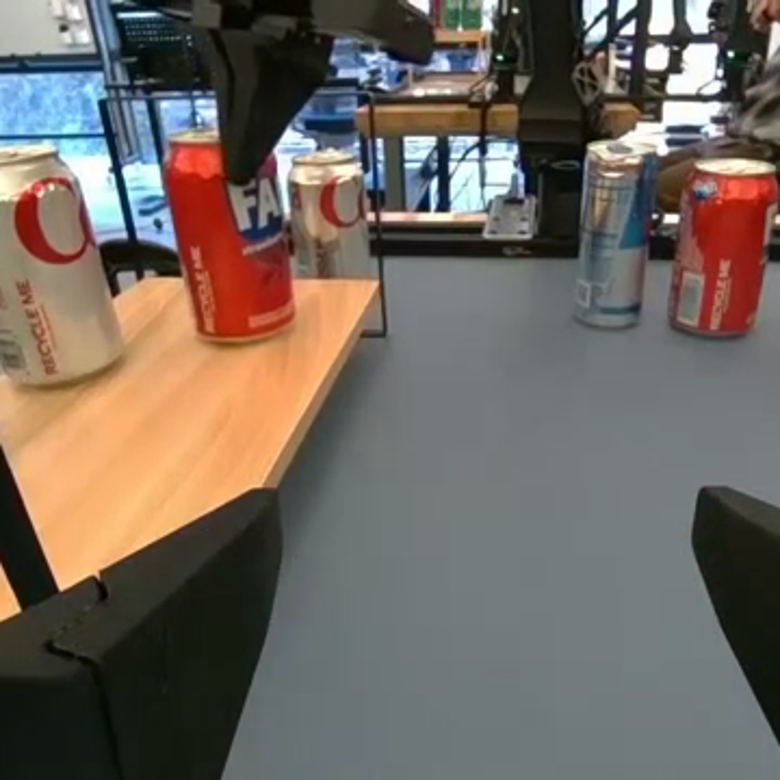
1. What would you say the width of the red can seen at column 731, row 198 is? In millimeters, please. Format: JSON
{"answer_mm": 61}
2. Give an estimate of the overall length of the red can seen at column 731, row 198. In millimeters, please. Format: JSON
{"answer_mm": 126}
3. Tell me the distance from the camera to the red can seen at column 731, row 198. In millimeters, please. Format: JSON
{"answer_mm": 479}
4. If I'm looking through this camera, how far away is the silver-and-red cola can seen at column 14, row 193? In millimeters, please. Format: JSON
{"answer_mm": 337}
